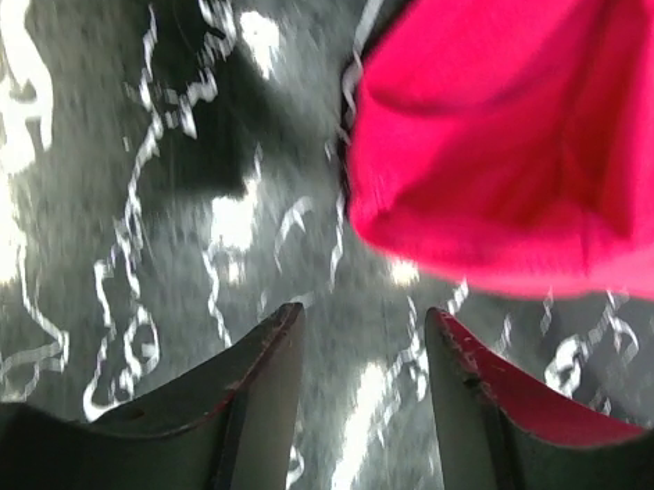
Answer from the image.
Operator: Can you tell how far the surface at [511, 415] is from the camera in cm?
Robot: 7.5
Operator: how far away is the surface at [122, 45] from the camera in this shot
Give it in cm.
Robot: 14.9
Operator: What depth would a depth sensor at the camera report for the surface at [296, 314] in cm?
Robot: 14.3
Operator: How far would I have to move to get from the surface at [296, 314] to the surface at [381, 103] in a straight line in cm?
Robot: 7.2
Operator: Is the surface at [381, 103] farther from the camera than the surface at [528, 360]? Write 1 for yes and 0 for no.
Robot: 0
Operator: What's the depth of the surface at [622, 58] in this frame in cm?
Robot: 17.9
Operator: what is distance of the surface at [310, 167] to the camera
Give it in cm.
Robot: 18.2
